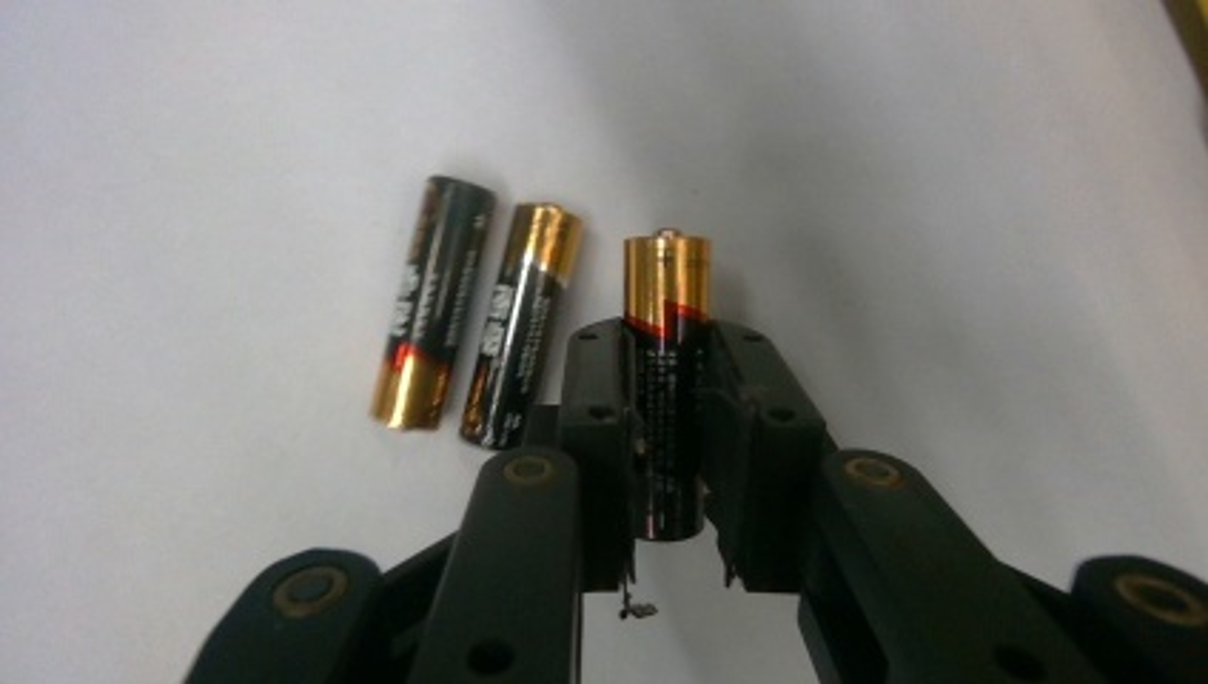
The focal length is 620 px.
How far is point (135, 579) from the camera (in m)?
0.129
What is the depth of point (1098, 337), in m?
0.142
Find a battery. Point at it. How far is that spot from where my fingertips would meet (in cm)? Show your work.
Where the fingertips would meet: pixel (652, 377), depth ≈ 11.2 cm
Battery: pixel (460, 203), depth ≈ 11.8 cm
Forward = object depth − fingertip depth = 11.8 − 11.2 = 0.6 cm
Right of the fingertips ≈ -3.6 cm
Down from the fingertips ≈ -3.3 cm
Distance = √(forward² + right² + down²) = √(0.6² + (-3.6)² + (-3.3)²) = 4.9 cm
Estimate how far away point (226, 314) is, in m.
0.128
